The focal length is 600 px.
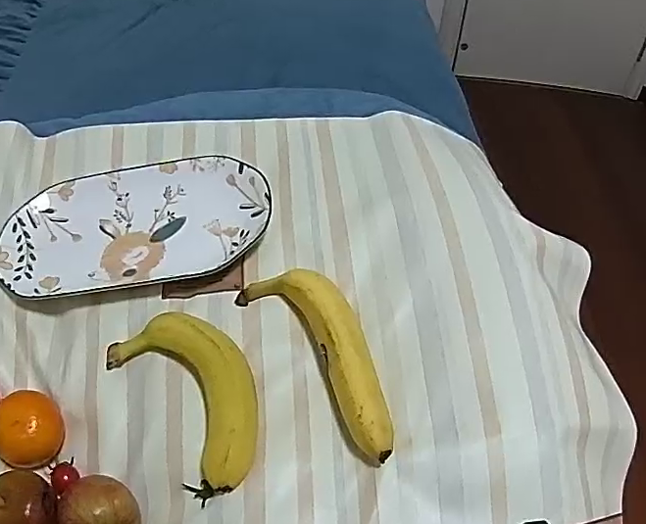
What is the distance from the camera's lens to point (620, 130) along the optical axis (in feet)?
6.729

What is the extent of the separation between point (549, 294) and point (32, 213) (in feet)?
1.714

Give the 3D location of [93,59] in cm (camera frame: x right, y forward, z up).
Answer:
(-53.0, 132.2, 50.4)

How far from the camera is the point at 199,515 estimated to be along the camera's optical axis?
397 millimetres

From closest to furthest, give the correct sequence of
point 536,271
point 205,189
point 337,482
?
point 337,482, point 536,271, point 205,189

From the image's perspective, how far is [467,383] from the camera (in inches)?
17.54

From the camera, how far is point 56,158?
64.0 cm

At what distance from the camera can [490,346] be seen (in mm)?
459

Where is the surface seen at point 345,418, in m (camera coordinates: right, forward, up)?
(0.018, 0.435, -0.115)

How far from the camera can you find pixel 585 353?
0.507 meters

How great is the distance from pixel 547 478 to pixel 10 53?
4.945 feet

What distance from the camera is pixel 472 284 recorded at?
19.24 inches

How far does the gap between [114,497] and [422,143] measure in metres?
0.468

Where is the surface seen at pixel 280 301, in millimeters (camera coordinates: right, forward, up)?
(-35, 502, -33)

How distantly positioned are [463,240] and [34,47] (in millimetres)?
1303

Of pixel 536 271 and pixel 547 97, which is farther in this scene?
pixel 547 97

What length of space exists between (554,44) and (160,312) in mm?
2008

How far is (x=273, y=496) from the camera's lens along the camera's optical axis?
407 mm

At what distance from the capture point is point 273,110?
708mm

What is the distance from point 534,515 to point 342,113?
0.491 metres

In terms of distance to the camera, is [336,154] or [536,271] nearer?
[536,271]

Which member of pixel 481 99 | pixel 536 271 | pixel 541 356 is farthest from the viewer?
pixel 481 99

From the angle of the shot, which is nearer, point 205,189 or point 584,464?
point 584,464
